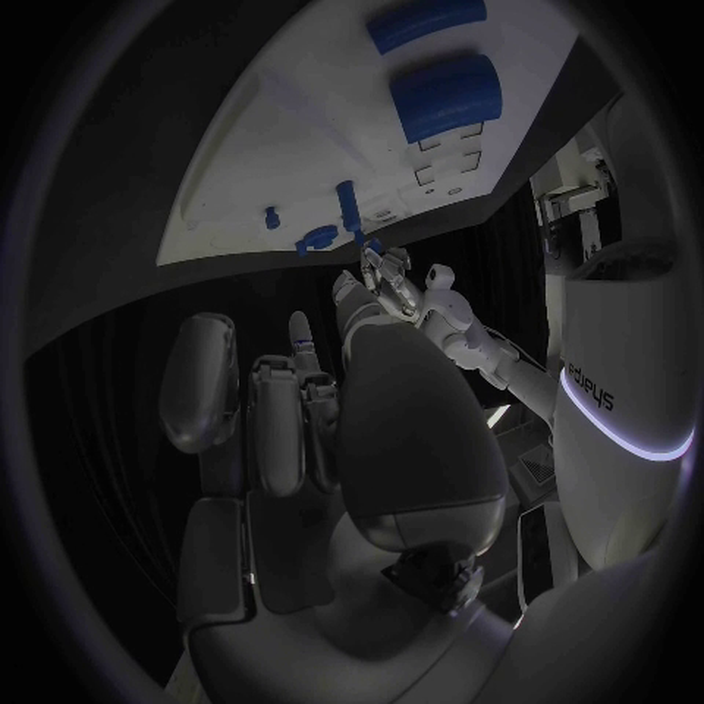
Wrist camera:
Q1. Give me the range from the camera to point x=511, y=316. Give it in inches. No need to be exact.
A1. Approximately 43 in

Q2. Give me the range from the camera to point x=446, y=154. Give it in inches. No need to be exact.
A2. Approximately 5 in

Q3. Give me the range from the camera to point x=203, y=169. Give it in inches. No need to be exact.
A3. Approximately 3 in

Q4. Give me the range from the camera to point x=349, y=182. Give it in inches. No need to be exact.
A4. Approximately 6 in

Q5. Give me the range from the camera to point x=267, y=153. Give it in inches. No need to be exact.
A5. Approximately 4 in

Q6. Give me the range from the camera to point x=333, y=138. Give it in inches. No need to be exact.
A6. Approximately 4 in

